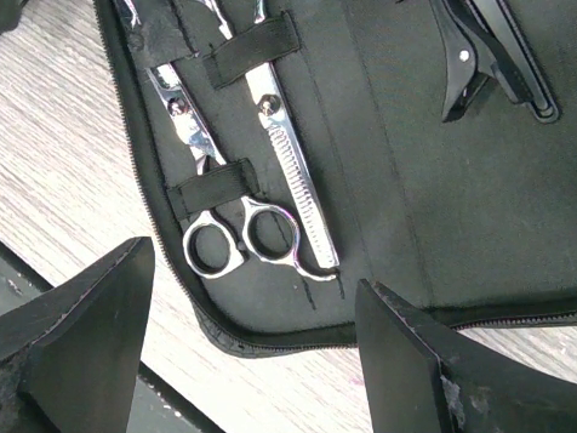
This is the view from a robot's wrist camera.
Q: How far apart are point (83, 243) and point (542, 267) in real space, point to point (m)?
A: About 0.215 m apart.
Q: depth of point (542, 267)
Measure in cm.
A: It's roughly 18.1 cm from the lens.
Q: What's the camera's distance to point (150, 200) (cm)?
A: Estimated at 23.5 cm.
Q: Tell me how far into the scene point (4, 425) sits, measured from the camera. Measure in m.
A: About 0.064 m from the camera.
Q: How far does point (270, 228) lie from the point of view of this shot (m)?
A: Around 0.229 m.
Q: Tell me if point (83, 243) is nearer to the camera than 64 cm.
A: Yes.
